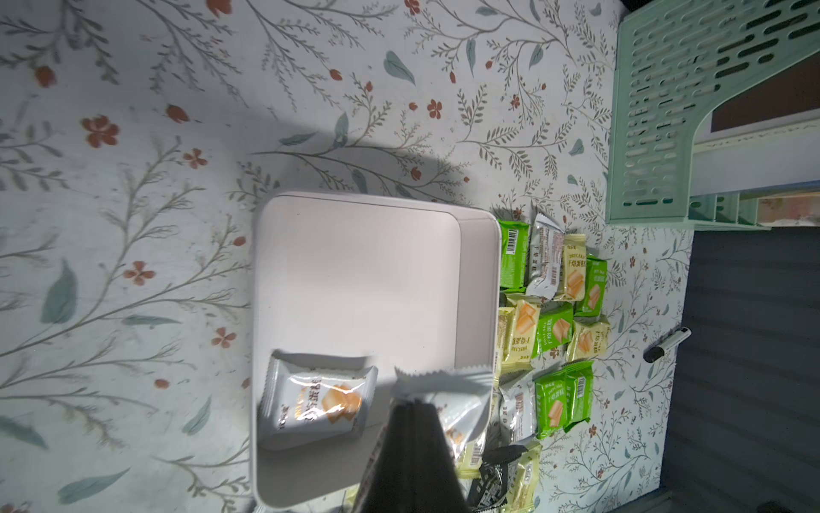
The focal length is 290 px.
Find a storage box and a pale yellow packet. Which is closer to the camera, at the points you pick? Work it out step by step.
Storage box: pixel (377, 273), depth ~ 25.0 cm
Pale yellow packet: pixel (573, 266), depth ~ 35.5 cm
Depths: 25.0 < 35.5
Answer: storage box
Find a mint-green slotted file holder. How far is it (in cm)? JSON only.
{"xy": [698, 50], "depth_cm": 32.0}
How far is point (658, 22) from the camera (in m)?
0.353
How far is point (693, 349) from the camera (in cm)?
57.6
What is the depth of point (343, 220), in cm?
23.3
